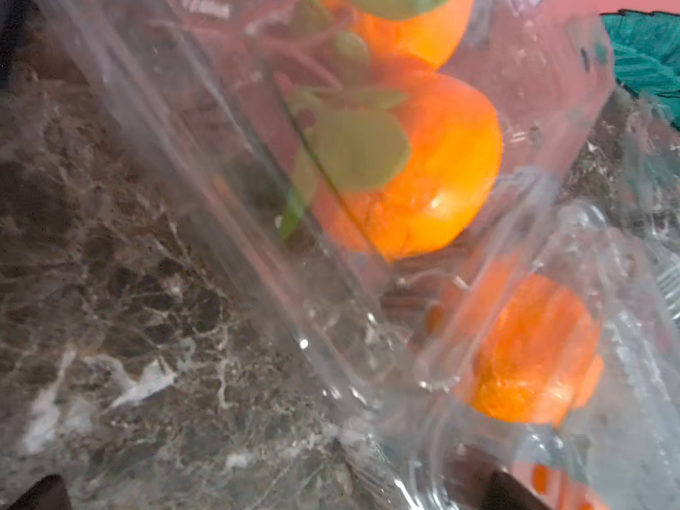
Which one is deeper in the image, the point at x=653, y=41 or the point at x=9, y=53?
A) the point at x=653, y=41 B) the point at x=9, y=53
A

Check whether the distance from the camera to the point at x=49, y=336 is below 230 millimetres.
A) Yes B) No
A

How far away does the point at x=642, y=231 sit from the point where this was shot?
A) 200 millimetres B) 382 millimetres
B

